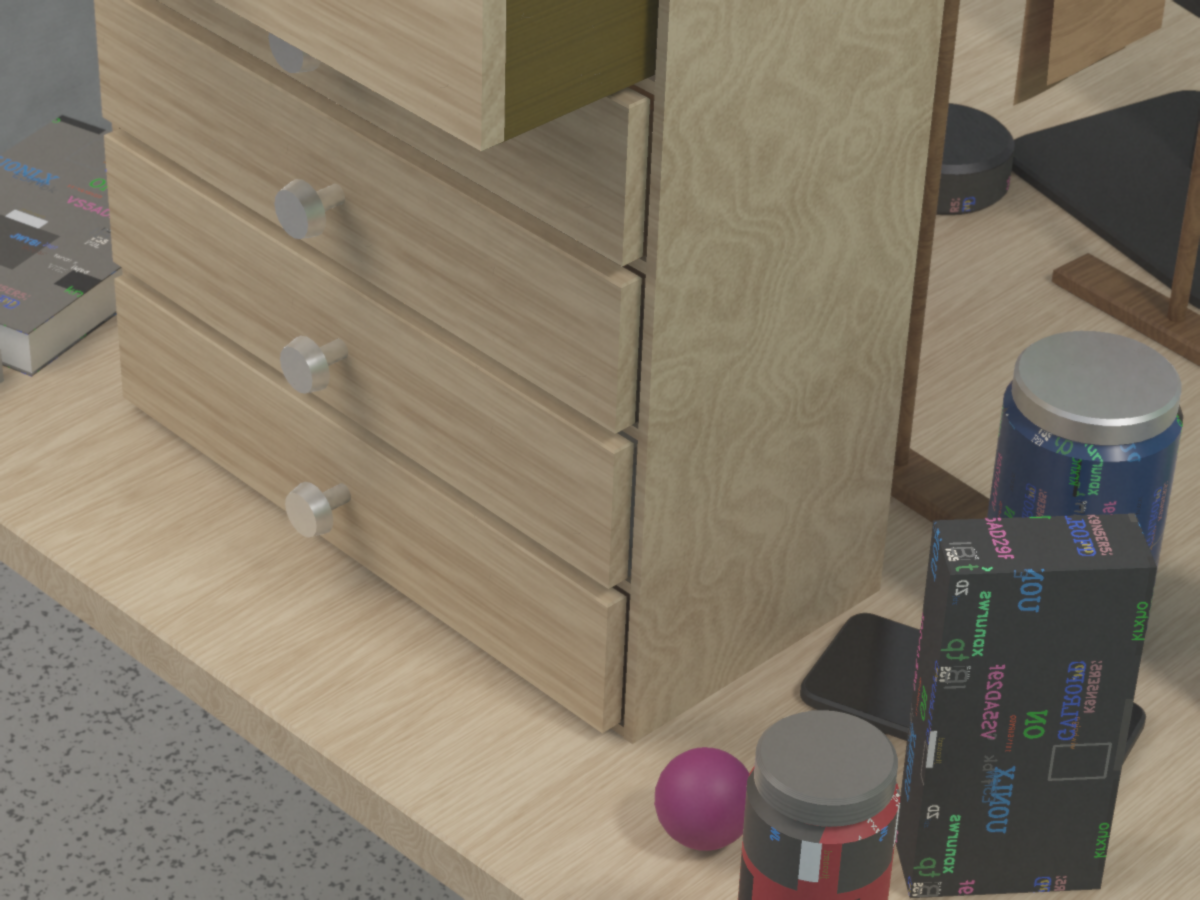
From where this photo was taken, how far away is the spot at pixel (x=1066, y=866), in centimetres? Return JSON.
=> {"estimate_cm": 134}
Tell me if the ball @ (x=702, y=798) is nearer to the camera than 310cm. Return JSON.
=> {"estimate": true}
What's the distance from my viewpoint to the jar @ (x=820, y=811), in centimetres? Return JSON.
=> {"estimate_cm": 118}
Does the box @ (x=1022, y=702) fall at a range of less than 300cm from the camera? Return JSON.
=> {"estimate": true}
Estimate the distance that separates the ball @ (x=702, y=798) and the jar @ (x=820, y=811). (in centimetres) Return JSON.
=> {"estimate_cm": 16}
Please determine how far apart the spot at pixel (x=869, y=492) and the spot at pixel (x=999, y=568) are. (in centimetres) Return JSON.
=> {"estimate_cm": 24}
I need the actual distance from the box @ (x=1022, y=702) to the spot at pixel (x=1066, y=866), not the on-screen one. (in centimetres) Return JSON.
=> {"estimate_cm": 10}
